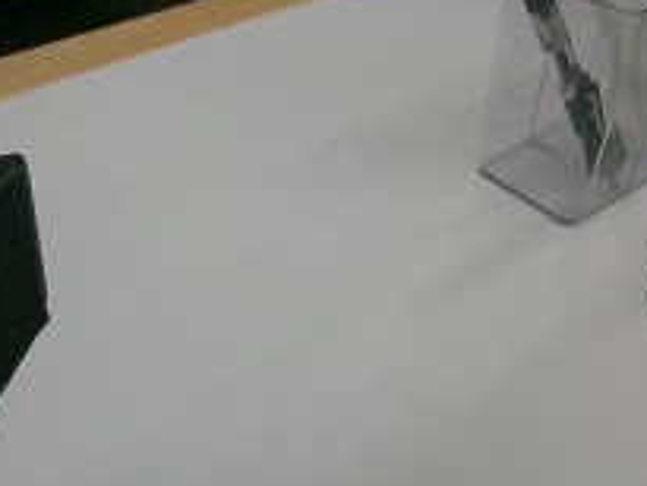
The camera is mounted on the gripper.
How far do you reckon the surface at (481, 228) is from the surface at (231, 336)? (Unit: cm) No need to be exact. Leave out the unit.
12
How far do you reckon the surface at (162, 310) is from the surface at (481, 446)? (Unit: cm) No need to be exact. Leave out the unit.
13
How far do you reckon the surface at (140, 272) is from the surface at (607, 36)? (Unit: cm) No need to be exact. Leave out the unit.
21
